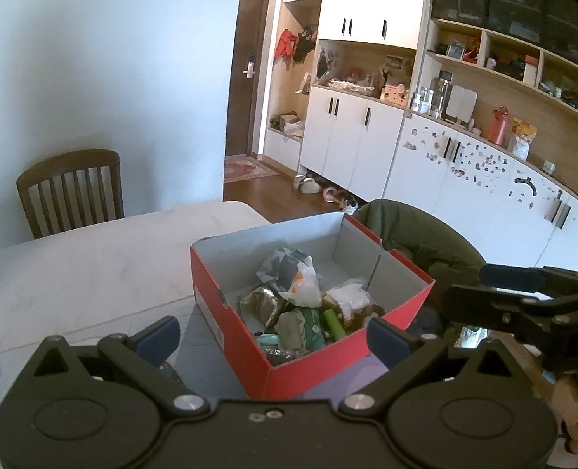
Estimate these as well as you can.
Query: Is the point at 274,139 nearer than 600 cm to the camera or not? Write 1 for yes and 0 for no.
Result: 1
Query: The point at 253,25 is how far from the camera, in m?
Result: 2.199 m.
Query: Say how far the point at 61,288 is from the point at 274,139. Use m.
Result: 2.530 m.
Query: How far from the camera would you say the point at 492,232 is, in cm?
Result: 128.4 cm.
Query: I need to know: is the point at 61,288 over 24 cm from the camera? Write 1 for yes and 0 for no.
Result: 1
